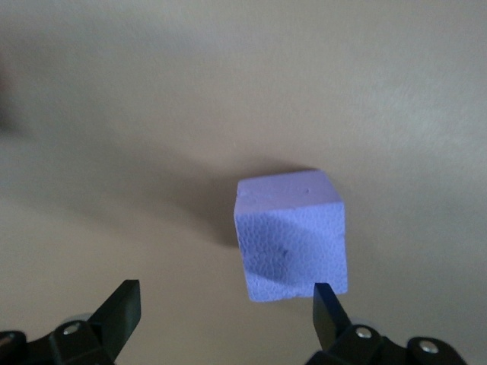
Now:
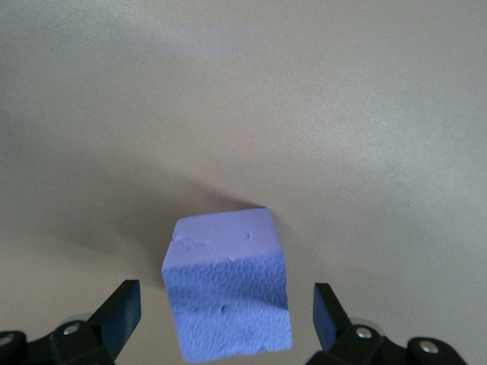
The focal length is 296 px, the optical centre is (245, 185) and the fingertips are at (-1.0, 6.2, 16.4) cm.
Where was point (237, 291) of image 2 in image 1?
[299, 237]
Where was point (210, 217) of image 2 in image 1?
[269, 178]
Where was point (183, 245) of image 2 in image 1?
[249, 199]
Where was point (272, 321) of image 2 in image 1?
[329, 266]
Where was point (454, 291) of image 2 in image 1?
out of view
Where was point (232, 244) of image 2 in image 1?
[293, 197]
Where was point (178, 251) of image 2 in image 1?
[245, 202]
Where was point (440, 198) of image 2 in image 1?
out of view
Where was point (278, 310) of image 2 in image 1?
[335, 256]
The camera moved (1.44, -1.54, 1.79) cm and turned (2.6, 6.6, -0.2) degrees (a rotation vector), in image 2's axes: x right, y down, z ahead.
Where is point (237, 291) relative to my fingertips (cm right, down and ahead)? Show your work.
In image 1: (299, 237)
Lens distortion: small
With the camera's turn undone = (299, 237) rotated by (-2.6, -6.6, 0.2) degrees = (264, 250)
Parallax in y = 250 − 291 = -41 px
Pixels from centre = 250 − 185 = 65 px
Depth = (focal length × move down − pixels from centre × move ahead) ÷ parallax = (296 × (-1.54) − 65 × 1.79) ÷ (-41) = (-455.84 − 116.35) ÷ (-41) = -572.19 ÷ (-41) = 14.0 cm
Right of the camera = (x − centre x) × depth ÷ focal length = (237 − 245) × 14.0 ÷ 296 = -0.4 cm
Down from the camera = (y − centre y) × depth ÷ focal length = (291 − 185) × 14.0 ÷ 296 = 5.0 cm
Offset = (right, down, depth) − fingertips = (-0.4, 5.0, 14.0) − (-1.0, 6.2, 16.4) = (0.6, -1.2, -2.4) cm
Between the fingers? maybe
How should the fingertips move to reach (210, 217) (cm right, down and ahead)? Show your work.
In image 1: (269, 178)
Lens distortion: small
With the camera's turn undone = (269, 178) rotated by (-2.6, -6.6, 0.2) degrees = (235, 191)
Parallax in y = 191 − 217 = -26 px
Pixels from centre = 191 − 185 = 6 px
Depth = (focal length × move down − pixels from centre × move ahead) ÷ parallax = (296 × (-1.54) − 6 × 1.79) ÷ (-26) = (-455.84 − 10.74) ÷ (-26) = -466.58 ÷ (-26) = 17.9 cm
Right of the camera = (x − centre x) × depth ÷ focal length = (210 − 245) × 17.9 ÷ 296 = -2.1 cm
Down from the camera = (y − centre y) × depth ÷ focal length = (217 − 185) × 17.9 ÷ 296 = 1.9 cm
Offset = (right, down, depth) − fingertips = (-2.1, 1.9, 17.9) − (-1.0, 6.2, 16.4) = (-1.1, -4.3, 1.5) cm
Between the fingers? no
